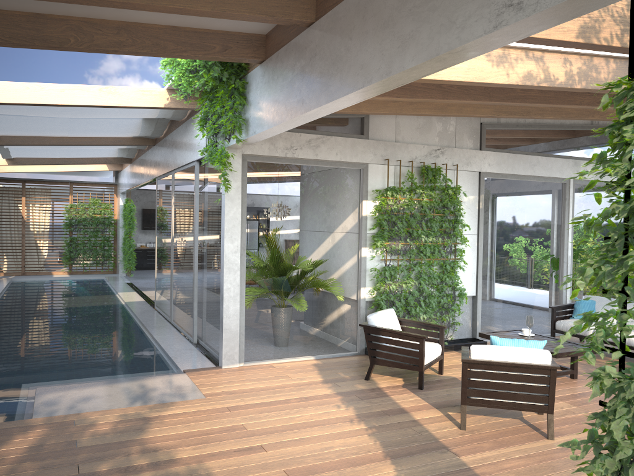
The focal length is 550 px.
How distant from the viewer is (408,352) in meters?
6.10

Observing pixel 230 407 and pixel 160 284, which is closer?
pixel 230 407

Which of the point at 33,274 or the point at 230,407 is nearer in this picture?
the point at 230,407

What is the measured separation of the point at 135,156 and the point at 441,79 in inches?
436

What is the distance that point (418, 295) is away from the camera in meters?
7.76

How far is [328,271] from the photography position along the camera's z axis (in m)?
7.41

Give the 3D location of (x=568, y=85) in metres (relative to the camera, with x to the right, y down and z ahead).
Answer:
(2.77, -1.67, 6.04)

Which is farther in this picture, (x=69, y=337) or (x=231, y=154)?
(x=69, y=337)

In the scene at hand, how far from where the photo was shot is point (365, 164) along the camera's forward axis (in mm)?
7563

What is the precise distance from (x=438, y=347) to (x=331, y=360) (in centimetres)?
149

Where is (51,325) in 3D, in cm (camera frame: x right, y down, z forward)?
(-471, 156, 975)

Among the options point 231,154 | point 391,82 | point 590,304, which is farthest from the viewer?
point 590,304

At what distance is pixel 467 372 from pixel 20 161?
44.2 feet

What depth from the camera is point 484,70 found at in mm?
5529

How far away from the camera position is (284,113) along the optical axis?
16.2ft

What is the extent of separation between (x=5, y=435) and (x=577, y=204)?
29.0 ft

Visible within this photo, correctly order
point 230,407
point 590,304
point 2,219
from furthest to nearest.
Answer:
point 2,219, point 590,304, point 230,407

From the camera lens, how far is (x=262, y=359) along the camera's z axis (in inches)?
277

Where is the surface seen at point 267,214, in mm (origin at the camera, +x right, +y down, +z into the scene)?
(-637, -305, 7016)

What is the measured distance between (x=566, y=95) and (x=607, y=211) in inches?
230

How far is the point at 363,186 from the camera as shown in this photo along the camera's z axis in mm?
7557

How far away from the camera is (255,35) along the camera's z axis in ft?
17.8

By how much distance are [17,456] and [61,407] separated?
1.14 metres
